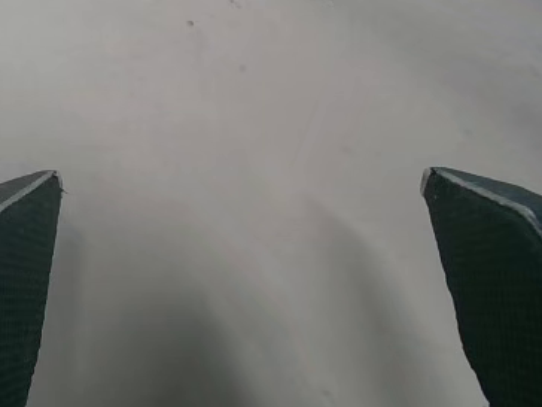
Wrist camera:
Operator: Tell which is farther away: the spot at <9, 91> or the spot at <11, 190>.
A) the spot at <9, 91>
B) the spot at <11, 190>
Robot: A)
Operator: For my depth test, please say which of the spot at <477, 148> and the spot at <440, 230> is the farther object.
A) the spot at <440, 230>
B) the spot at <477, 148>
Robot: B)
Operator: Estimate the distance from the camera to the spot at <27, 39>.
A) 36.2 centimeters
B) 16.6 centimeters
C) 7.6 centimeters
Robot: B)
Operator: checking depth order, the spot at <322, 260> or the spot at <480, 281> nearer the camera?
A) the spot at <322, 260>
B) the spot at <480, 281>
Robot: B)
